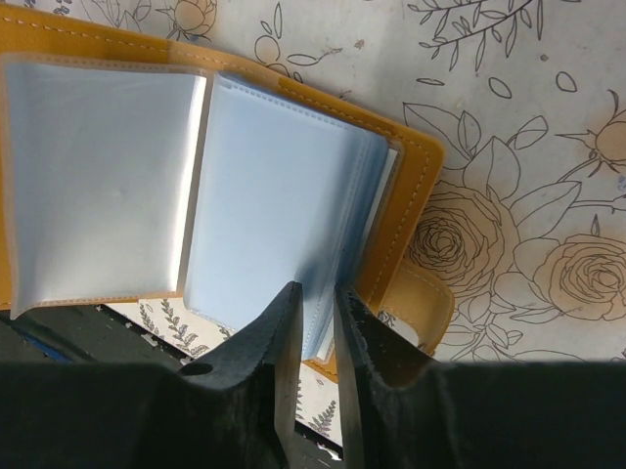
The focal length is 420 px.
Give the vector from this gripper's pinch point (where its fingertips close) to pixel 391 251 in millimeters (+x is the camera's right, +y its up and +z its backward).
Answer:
(23, 15, 15)

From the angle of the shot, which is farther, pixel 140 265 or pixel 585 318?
pixel 140 265

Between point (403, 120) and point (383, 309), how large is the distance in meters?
0.064

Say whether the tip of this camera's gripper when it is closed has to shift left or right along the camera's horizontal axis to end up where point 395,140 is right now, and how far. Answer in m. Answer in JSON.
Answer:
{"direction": "right", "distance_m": 0.023}

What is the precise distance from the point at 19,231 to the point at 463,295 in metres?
0.138

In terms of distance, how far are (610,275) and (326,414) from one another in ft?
0.400

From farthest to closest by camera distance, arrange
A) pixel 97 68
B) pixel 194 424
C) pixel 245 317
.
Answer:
pixel 245 317 > pixel 97 68 > pixel 194 424

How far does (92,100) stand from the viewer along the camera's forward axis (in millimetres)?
120

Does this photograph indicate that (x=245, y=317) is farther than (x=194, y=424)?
Yes

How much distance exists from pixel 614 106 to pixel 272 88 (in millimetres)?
96

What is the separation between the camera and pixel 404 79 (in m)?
0.123

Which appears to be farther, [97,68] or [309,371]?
[309,371]

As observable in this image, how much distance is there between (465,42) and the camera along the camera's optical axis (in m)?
0.113

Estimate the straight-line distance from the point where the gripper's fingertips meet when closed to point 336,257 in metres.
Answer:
0.018

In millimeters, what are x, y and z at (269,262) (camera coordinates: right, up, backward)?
(-15, -10, -148)

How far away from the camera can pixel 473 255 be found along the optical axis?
0.427 ft

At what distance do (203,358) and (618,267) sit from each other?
0.110 meters

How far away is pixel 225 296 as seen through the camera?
6.34 inches

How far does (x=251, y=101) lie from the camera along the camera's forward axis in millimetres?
128

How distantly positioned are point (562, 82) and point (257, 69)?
0.293 feet

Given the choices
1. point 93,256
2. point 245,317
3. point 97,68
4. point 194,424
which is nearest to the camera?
point 194,424

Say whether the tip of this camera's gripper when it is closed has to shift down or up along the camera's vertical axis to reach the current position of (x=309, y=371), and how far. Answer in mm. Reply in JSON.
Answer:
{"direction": "down", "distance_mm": 38}

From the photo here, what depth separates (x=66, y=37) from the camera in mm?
118

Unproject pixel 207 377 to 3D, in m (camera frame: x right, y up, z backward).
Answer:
(-0.017, -0.023, -0.069)

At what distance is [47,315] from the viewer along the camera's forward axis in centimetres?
26.6

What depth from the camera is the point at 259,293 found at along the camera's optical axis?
0.506ft

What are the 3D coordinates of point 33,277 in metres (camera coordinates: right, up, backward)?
(-0.088, -0.013, -0.133)
